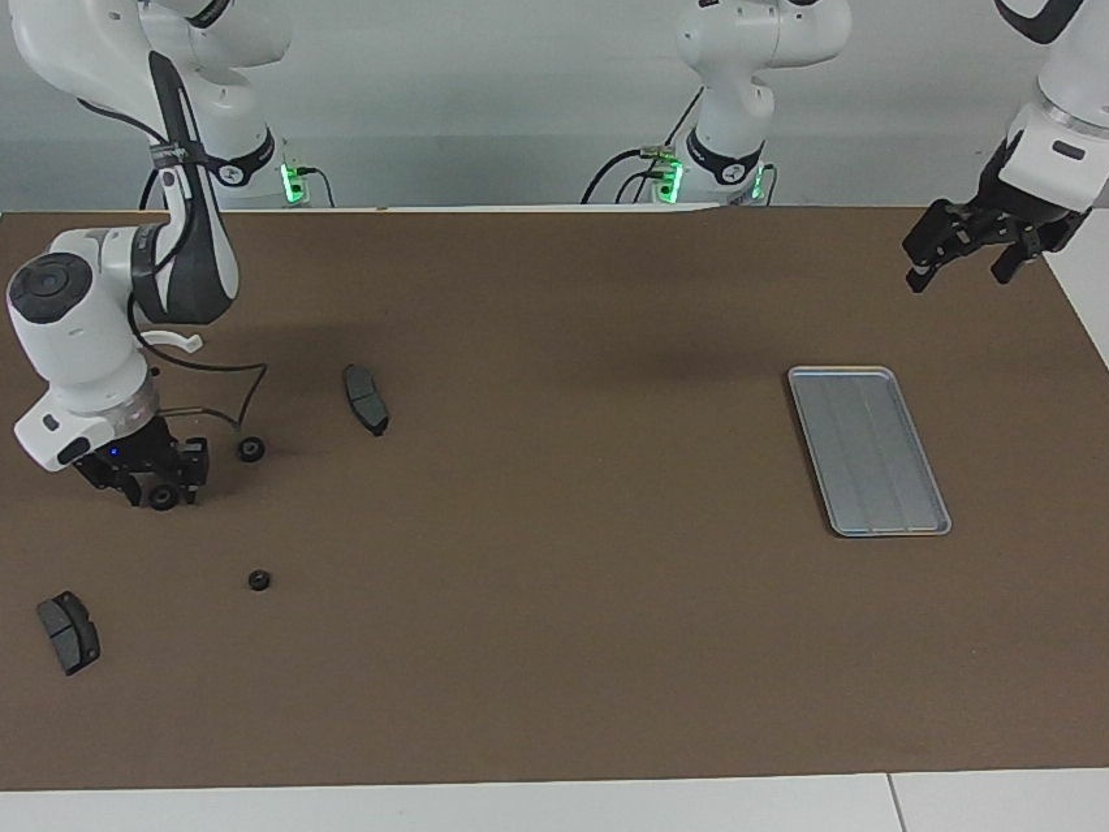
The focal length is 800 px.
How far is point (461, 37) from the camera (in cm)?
168.8
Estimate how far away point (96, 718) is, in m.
0.807
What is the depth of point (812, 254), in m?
1.199
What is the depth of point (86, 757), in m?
0.786
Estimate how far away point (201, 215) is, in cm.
76.3
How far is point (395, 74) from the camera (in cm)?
176.0
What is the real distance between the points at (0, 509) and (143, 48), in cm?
56.3
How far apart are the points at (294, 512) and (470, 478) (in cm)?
21.2
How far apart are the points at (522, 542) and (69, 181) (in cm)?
161.0
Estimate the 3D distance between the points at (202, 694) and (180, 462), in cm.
24.0
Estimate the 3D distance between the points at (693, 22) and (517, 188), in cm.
94.6
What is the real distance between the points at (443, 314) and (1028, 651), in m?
0.798
